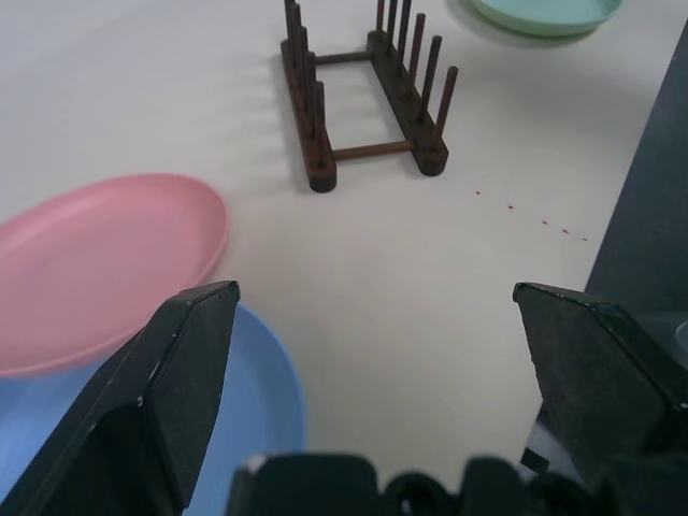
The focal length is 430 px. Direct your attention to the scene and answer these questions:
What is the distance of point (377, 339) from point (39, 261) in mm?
248

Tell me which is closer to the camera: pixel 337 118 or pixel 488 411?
pixel 488 411

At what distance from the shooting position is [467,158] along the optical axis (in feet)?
1.157

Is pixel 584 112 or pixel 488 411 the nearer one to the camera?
pixel 488 411

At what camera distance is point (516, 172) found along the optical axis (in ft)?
1.132

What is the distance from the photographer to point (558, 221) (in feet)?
1.048

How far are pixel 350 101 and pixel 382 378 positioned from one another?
0.844 ft

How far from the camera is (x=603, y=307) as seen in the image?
75 millimetres

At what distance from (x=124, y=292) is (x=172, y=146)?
0.460ft

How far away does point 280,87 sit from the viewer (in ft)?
1.305

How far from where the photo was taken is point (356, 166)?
34.6 cm

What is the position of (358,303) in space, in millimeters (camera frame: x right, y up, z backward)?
(9, -30, -282)

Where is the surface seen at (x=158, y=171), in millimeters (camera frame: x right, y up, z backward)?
(-153, 72, -345)

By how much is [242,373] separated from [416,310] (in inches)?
4.62

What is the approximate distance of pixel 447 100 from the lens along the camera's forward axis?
319mm

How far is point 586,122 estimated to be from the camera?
1.260 ft

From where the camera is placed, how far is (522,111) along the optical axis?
0.388 metres

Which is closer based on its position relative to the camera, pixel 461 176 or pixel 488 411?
pixel 488 411

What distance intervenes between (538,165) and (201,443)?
352 mm

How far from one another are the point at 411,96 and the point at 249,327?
0.255 m

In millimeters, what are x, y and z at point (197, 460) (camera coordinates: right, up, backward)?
(-26, -36, -74)
